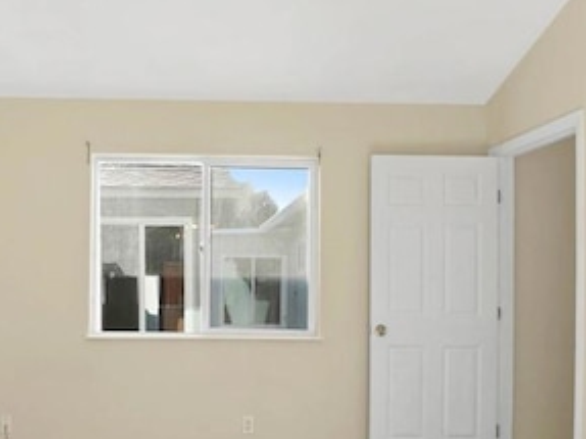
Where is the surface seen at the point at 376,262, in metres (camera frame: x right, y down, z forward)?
(0.53, 0.29, 4.61)

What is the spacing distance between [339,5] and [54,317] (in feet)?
8.47

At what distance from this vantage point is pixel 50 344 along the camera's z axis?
14.3 feet

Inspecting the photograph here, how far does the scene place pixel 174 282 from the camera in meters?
4.65

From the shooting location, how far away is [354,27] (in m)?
4.11

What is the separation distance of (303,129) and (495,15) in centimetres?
133

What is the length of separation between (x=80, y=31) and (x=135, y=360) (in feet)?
6.78

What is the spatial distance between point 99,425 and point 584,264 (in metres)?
3.02

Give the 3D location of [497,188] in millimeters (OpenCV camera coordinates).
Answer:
(1301, -184, 4744)

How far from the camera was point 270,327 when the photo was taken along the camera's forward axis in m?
4.69

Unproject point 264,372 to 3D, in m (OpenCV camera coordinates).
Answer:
(-0.20, 1.01, 4.55)

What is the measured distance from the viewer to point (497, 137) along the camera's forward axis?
476cm

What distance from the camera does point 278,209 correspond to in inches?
188

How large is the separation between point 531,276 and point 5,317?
3.50 meters

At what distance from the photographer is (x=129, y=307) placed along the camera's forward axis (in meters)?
4.59

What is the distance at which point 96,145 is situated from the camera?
14.9 feet

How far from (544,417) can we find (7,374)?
3581 millimetres

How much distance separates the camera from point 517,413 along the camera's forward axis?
4787 mm
